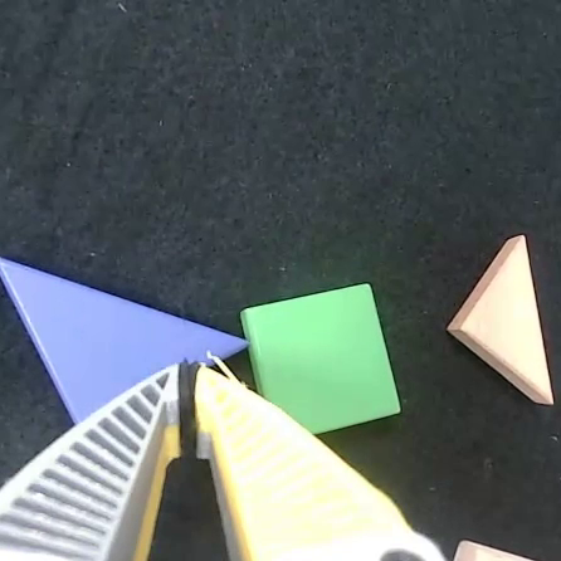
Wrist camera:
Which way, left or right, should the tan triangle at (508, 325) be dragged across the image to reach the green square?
left
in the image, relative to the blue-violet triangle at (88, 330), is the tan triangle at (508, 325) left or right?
right
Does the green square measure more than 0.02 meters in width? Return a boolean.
True
